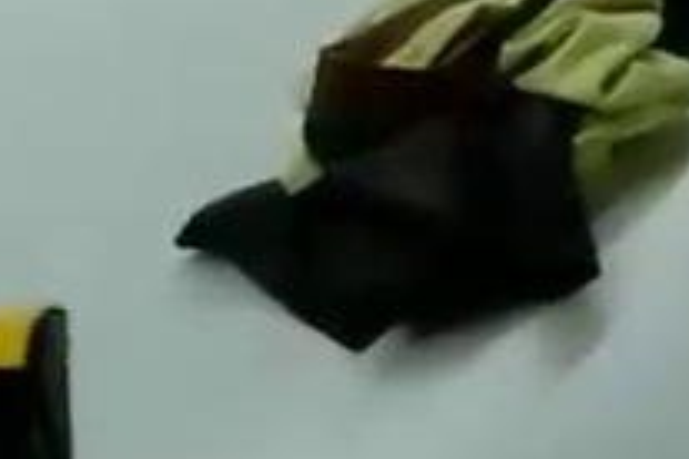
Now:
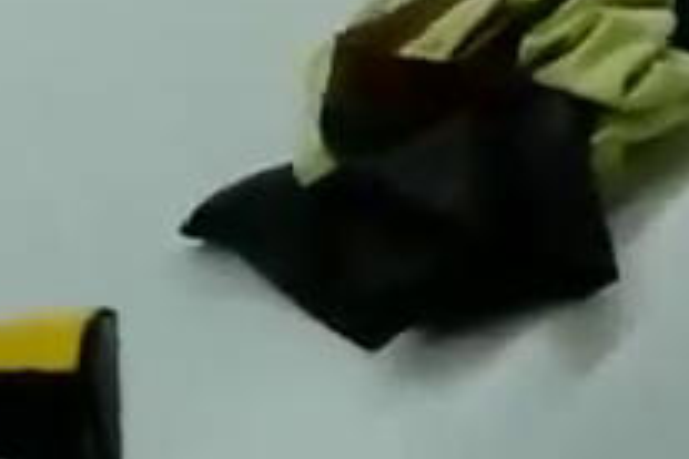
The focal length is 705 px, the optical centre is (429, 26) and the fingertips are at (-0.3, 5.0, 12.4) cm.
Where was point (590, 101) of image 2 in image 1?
[570, 103]
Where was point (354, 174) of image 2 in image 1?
[337, 181]
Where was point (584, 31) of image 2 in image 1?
[563, 35]
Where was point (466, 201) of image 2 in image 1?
[447, 203]
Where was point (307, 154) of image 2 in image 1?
[294, 165]
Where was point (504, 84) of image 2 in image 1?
[485, 91]
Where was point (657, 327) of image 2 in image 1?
[640, 321]
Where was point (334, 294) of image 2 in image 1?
[320, 297]
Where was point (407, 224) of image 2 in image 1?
[389, 227]
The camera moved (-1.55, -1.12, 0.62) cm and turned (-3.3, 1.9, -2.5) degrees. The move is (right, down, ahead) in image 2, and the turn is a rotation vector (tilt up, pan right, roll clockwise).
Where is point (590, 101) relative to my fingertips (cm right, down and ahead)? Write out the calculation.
Same point in image 1: (570, 103)
Lens distortion: small
Without the rotation = (570, 103) rotated by (3.3, -1.9, 2.5) degrees = (543, 67)
Parallax in x = 543 - 590 = -47 px
Pixels from centre = 543 - 429 = 114 px
Depth = (focal length × move right - pixels from centre × move ahead) / parallax = (705 × (-1.55) - 114 × 0.62) / (-47) = (-1092.75 - 70.68) / (-47) = -1163.43 / (-47) = 24.8 cm
Right of the camera ≈ 5.8 cm
Down from the camera ≈ 2.7 cm
Offset = (right, down, depth) - fingertips = (5.8, 2.7, 24.8) - (-0.3, 5.0, 12.4) = (6.1, -2.3, 12.4) cm
Between the fingers? no
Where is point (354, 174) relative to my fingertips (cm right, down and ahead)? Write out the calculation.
Same point in image 1: (337, 181)
Lens distortion: small
Without the rotation = (337, 181) rotated by (3.3, -1.9, 2.5) degrees = (308, 135)
Parallax in x = 308 - 354 = -46 px
Pixels from centre = 308 - 429 = -121 px
Depth = (focal length × move right - pixels from centre × move ahead) / parallax = (705 × (-1.55) - (-121) × 0.62) / (-46) = (-1092.75 - (-75.02)) / (-46) = -1017.73 / (-46) = 22.1 cm
Right of the camera = (x - centre x) × depth / focal length = (354 - 429) × 22.1 / 705 = -2.4 cm
Down from the camera = (y - centre y) × depth / focal length = (174 - 26) × 22.1 / 705 = 4.6 cm
Offset = (right, down, depth) - fingertips = (-2.4, 4.6, 22.1) - (-0.3, 5.0, 12.4) = (-2.1, -0.4, 9.7) cm
Between the fingers? no
